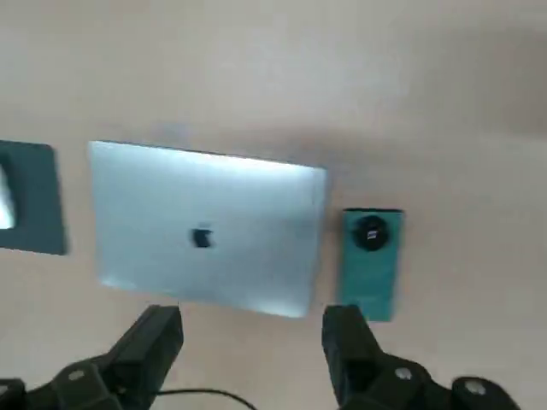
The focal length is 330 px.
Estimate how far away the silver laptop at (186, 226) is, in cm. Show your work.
Actual span ≈ 30.3 cm
Endpoints: (96, 215), (319, 243)
Span in the image = √((319 - 96)² + (243 - 215)²) = 225 px
Depth = focal length · actual span / span in the image = 330 · 30.3 / 225 = 44.4 cm
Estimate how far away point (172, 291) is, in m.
0.469
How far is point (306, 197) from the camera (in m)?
0.401
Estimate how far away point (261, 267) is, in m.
0.438
